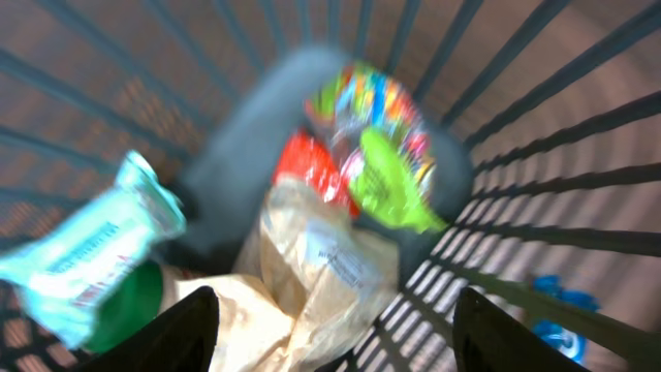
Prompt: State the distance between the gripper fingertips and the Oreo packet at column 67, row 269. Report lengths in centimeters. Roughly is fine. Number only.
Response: 21

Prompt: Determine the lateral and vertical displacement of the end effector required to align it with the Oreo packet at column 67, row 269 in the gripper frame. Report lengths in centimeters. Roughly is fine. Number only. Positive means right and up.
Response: (-17, -7)

